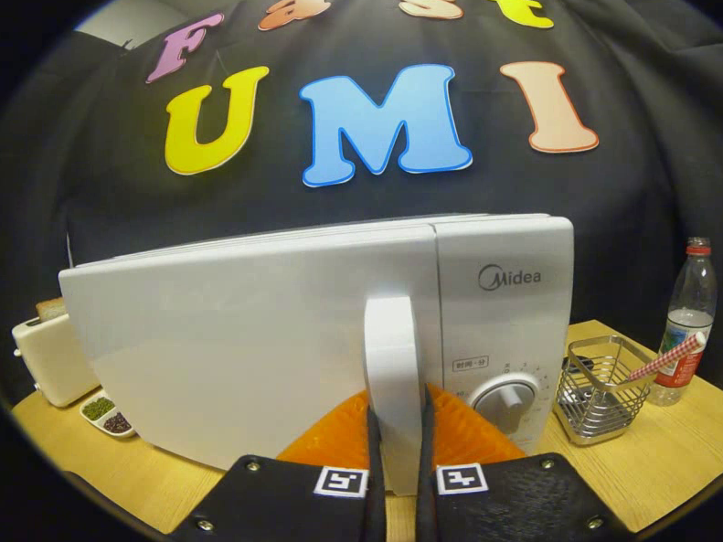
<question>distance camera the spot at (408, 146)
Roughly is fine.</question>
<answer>Approx. 0.53 metres.</answer>
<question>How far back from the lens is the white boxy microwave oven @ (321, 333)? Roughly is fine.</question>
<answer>Approx. 0.14 metres.</answer>
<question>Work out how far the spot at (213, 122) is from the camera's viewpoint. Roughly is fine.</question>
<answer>Approx. 0.59 metres.</answer>
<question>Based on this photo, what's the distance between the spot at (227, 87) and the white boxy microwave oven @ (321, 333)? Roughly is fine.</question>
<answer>Approx. 0.80 metres.</answer>
